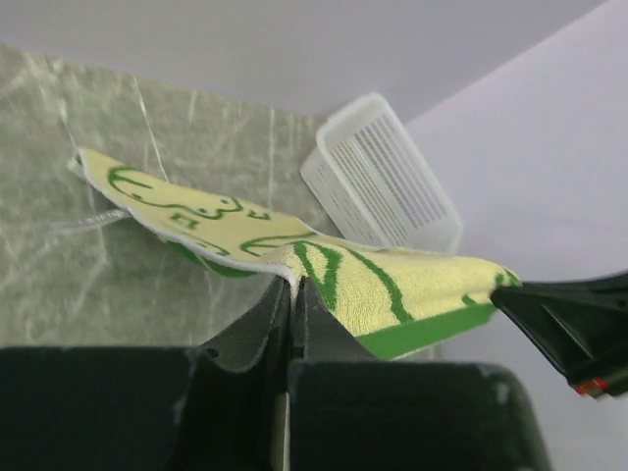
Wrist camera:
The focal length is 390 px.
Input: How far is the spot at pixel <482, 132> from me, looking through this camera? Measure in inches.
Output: 30.8
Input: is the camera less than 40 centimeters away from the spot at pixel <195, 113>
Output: no
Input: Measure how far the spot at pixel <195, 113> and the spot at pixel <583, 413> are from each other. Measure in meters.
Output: 0.830
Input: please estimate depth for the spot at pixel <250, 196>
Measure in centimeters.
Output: 60.7
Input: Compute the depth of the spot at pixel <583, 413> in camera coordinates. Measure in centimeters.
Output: 67.1
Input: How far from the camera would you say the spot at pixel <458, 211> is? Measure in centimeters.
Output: 82.6
